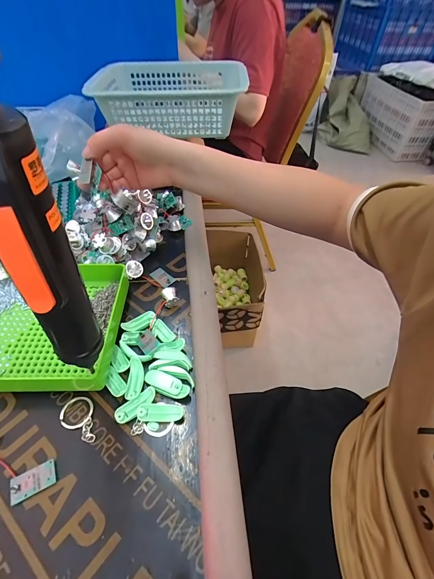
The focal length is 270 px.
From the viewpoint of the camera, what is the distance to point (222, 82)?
542 mm

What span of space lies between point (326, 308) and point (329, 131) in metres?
1.91

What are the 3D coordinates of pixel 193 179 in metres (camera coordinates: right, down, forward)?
(-0.028, -0.135, 0.337)

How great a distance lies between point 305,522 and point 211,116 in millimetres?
561

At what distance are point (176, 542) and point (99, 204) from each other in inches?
14.95

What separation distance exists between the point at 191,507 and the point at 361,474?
170 millimetres

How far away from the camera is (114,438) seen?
9.91 inches

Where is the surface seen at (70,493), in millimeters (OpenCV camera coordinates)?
(-119, 166, 224)

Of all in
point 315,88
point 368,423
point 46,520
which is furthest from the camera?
point 315,88

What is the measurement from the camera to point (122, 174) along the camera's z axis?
355mm

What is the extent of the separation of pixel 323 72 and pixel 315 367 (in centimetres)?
100.9

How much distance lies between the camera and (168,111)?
1.458 ft

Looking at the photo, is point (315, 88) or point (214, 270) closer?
point (315, 88)

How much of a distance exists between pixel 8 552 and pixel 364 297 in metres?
1.36

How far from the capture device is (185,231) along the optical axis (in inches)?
17.28

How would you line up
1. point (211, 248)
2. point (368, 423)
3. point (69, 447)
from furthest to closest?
point (211, 248) > point (368, 423) > point (69, 447)

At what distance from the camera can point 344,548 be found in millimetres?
246

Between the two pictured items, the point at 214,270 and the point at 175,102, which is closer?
the point at 175,102

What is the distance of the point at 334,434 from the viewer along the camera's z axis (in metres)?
0.33

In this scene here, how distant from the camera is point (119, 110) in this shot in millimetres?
442

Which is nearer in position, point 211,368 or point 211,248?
point 211,368

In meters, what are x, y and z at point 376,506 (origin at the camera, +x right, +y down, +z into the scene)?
(0.144, 0.197, 0.249)

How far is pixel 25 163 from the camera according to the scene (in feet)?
0.36
